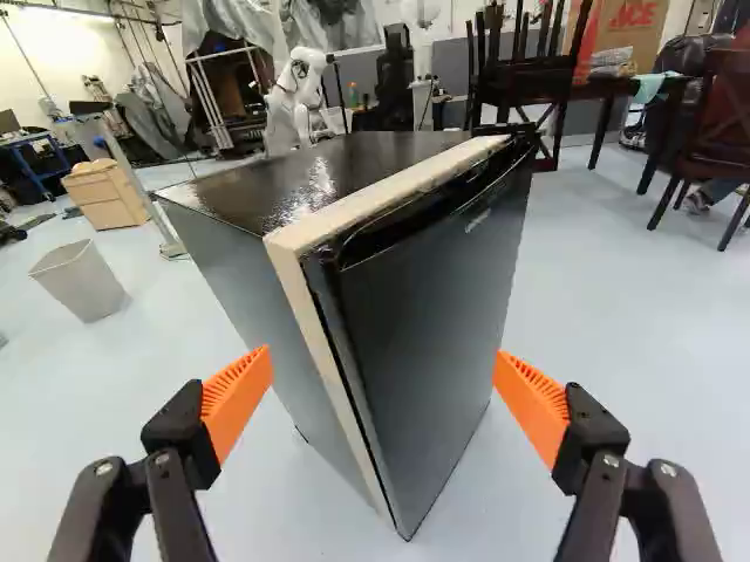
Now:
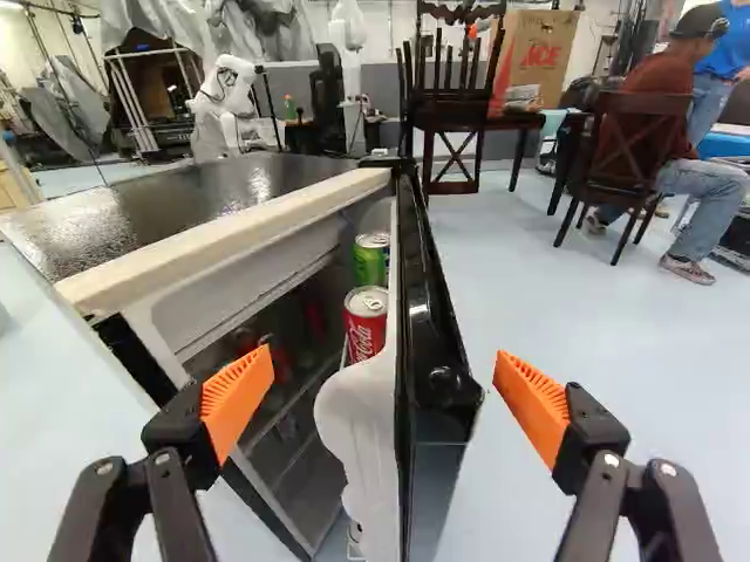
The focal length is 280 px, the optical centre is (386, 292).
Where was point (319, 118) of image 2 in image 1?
[383, 103]
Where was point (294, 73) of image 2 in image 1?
[361, 59]
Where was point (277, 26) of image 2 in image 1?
[341, 14]
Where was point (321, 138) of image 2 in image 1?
[385, 123]
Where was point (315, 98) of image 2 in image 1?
[381, 83]
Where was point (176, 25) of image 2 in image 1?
[247, 24]
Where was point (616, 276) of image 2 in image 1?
[723, 263]
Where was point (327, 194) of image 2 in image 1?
[462, 161]
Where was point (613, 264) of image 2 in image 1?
[721, 249]
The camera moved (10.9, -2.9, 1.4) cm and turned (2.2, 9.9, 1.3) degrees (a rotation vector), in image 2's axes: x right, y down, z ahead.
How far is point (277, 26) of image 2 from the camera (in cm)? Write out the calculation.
Same point in image 1: (341, 14)
Lens distortion: small
With the camera's turn undone = (341, 14) rotated by (-2.2, -9.9, -1.3) degrees = (286, 24)
Disparity in x = 286 − 277 = 9 px, too small to triangulate
Depth ≈ 325.2 cm
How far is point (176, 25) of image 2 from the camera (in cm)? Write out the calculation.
Same point in image 1: (247, 24)
Lens distortion: too large to triangulate
Depth ≈ 354.7 cm
